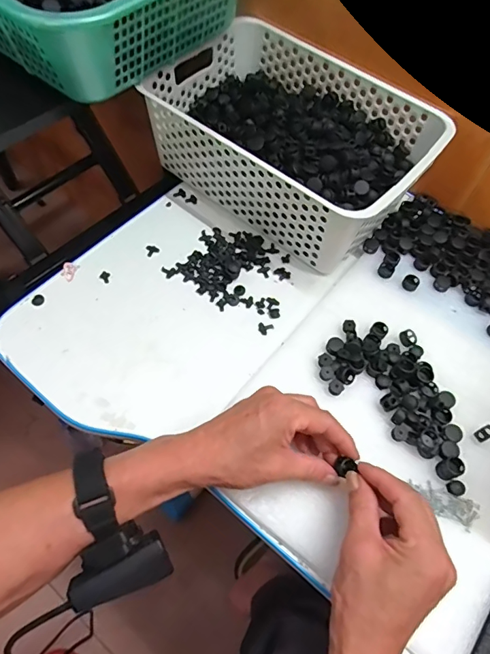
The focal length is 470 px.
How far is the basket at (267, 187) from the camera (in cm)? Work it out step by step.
Opposite edges: (160, 70), (384, 220)
Actual span ≈ 31.5 cm
Apparent span = √((384 - 160)² + (220 - 70)²) = 270 px
Distance from the camera = focal length · actual span / apparent span = 470 · 31.5 / 270 = 54.8 cm
